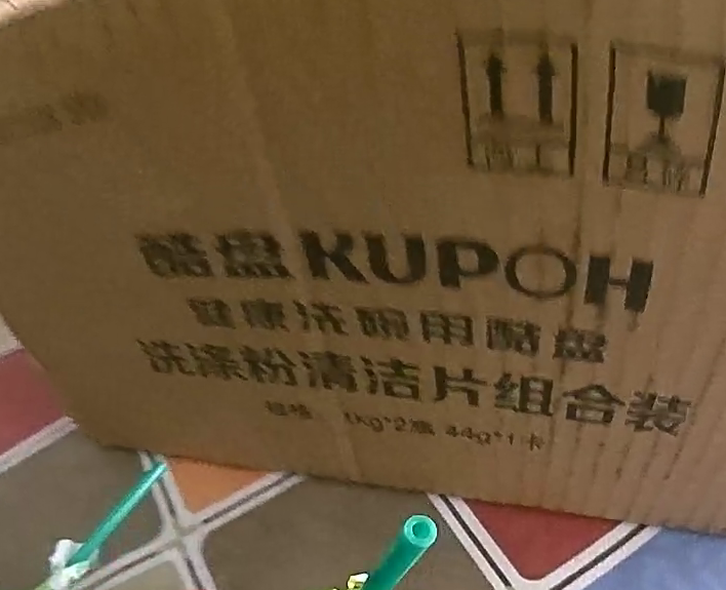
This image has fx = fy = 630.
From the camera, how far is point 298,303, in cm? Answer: It's about 13.3 centimetres away.
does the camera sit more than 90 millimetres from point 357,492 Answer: yes
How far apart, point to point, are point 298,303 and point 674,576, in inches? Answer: That's roughly 4.9 inches.
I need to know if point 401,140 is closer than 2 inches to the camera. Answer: no
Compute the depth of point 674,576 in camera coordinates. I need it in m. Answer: It's roughly 0.147 metres from the lens.
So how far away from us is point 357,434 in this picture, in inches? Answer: Its depth is about 6.4 inches.
